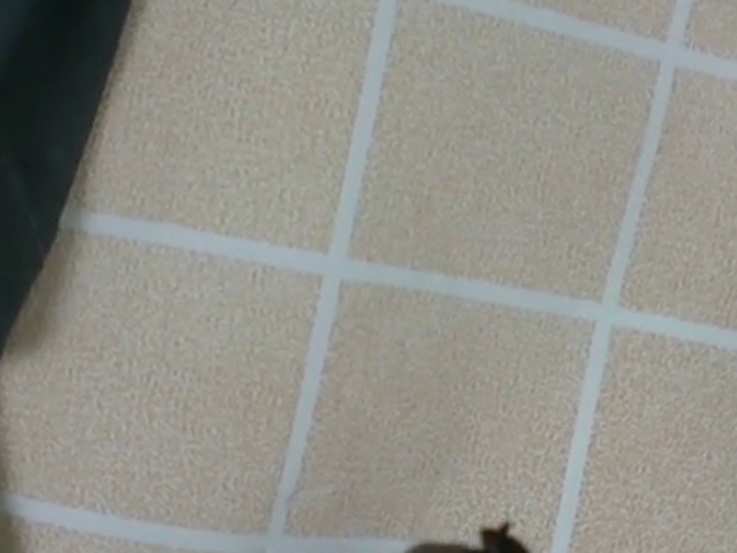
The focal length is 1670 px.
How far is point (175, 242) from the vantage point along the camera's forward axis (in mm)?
219

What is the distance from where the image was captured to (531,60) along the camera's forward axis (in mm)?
237

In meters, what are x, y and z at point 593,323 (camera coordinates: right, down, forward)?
(0.033, 0.007, 0.248)

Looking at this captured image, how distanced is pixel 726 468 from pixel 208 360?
85mm

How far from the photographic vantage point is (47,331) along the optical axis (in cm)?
22.1

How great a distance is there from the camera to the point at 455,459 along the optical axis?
0.796 feet

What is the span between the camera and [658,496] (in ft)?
0.829

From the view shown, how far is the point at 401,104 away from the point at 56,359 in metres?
0.058

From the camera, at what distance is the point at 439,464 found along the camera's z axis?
0.792 ft

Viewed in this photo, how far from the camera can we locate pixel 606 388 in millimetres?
249

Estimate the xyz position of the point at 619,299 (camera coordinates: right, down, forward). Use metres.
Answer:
(0.037, 0.003, 0.249)

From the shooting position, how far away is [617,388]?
25.0 cm

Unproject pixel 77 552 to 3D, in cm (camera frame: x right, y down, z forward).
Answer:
(-3.8, 3.6, 21.9)

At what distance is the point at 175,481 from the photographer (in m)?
0.220
